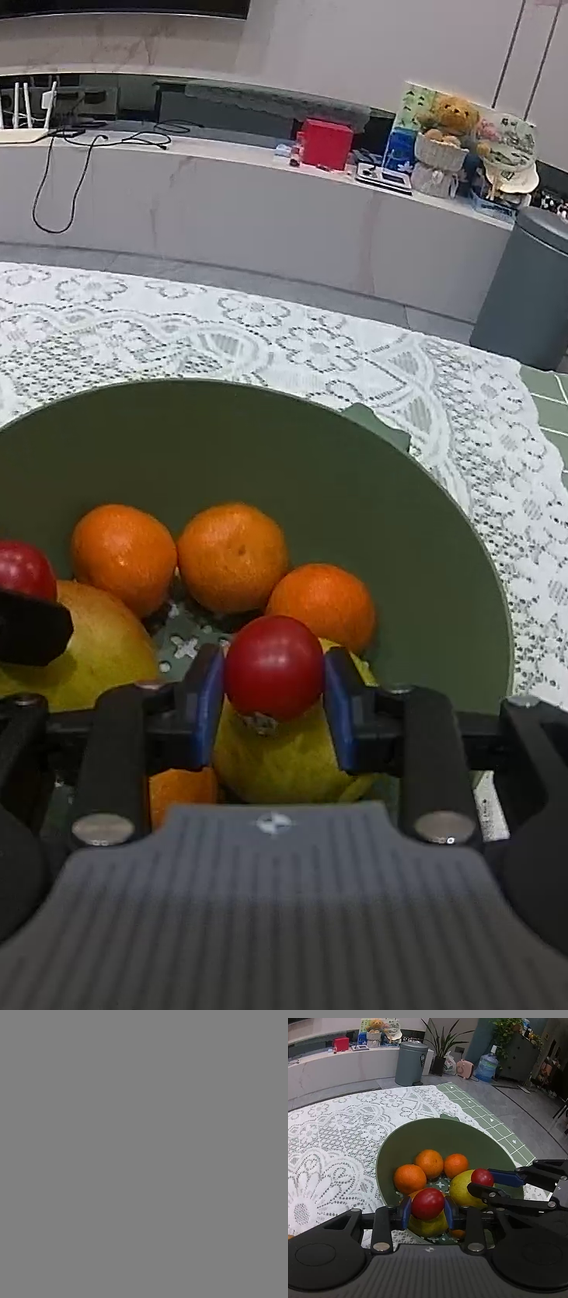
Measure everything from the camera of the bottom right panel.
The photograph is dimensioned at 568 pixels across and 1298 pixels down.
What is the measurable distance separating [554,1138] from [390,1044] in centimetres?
213.8

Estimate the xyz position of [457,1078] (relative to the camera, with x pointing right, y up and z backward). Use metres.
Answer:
(0.356, 0.975, -1.787)

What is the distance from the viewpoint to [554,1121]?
198.2 centimetres

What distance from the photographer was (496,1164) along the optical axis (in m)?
0.245

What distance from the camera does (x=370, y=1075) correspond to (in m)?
1.276

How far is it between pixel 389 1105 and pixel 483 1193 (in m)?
0.324

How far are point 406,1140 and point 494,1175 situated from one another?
0.424ft

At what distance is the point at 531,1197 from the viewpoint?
29.1cm

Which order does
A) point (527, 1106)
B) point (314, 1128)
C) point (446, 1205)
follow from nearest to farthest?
point (446, 1205), point (314, 1128), point (527, 1106)

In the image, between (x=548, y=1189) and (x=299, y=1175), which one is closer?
(x=548, y=1189)

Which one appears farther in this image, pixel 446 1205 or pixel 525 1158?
pixel 525 1158

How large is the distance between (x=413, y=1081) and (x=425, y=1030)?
2.441 feet

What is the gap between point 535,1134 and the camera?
1395 mm

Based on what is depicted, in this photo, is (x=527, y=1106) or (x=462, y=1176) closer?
(x=462, y=1176)

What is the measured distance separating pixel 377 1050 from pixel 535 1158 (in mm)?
1416

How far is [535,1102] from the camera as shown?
88.14 inches

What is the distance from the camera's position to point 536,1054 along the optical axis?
213.4 cm

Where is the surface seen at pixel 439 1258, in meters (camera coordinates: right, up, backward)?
(0.005, -0.039, -0.053)

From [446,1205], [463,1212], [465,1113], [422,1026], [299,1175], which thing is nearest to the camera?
[463,1212]

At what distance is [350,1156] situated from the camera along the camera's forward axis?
26.1 cm

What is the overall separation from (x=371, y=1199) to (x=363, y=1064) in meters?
1.379

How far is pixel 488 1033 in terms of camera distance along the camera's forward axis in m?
1.719

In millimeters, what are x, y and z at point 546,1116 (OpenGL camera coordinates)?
(1868, 676, -1968)
